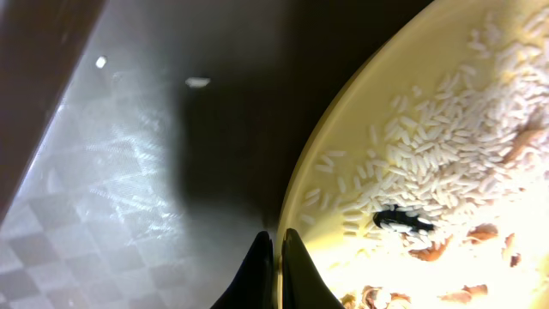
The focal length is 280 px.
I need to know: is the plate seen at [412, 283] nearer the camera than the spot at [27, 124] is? no
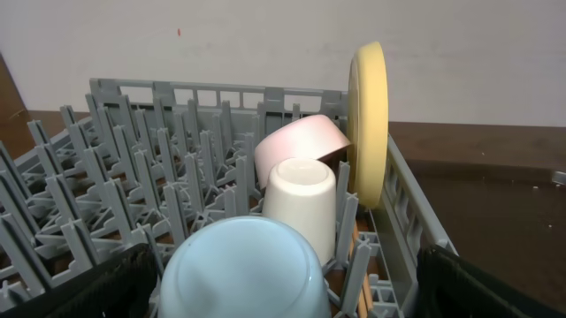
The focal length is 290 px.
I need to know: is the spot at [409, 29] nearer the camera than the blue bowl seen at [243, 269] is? no
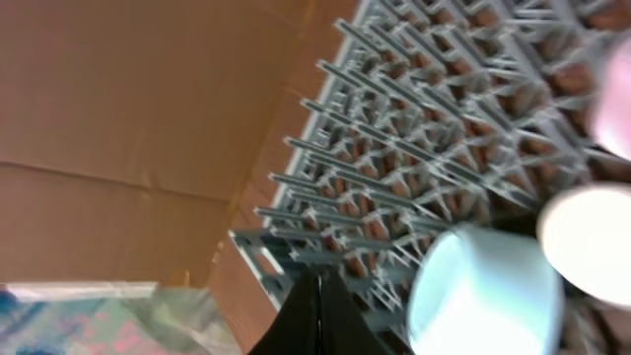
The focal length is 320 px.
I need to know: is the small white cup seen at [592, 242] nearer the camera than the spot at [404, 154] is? yes
